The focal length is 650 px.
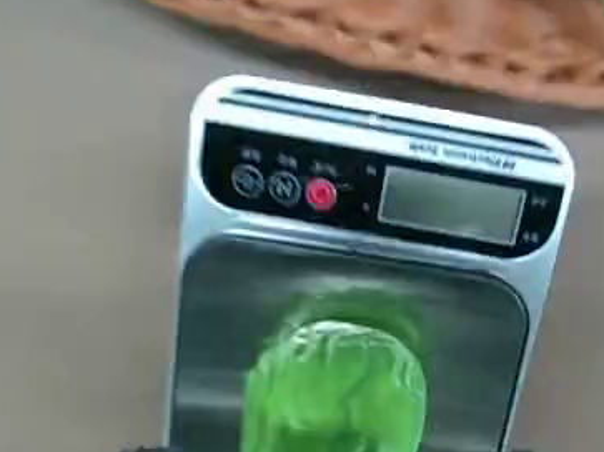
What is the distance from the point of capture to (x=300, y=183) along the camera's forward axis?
0.827ft

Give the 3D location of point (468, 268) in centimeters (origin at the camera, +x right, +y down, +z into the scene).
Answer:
(6.6, 1.7, 24.9)

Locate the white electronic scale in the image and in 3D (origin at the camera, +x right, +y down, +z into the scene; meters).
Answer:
[380,191], at (0.030, -0.013, 0.248)

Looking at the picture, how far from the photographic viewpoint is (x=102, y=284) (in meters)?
0.294

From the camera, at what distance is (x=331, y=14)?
193 mm

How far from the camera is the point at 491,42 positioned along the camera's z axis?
0.626ft

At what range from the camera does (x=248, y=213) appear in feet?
0.846

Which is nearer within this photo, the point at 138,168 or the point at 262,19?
the point at 262,19

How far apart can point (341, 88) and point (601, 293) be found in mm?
139

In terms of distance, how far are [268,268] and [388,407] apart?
81 mm

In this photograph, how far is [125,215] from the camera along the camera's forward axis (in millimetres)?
285

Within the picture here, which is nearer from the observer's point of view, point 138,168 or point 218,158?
point 218,158

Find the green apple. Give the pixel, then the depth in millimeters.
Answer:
(331, 439), 190 millimeters

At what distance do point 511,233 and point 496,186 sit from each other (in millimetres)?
19

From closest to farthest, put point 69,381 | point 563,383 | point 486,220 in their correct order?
point 486,220, point 563,383, point 69,381

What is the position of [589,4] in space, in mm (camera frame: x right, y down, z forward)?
(96, -74, 209)

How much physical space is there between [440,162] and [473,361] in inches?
3.19

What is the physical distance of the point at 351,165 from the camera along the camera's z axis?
0.247m

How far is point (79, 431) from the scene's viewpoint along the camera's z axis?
0.313m
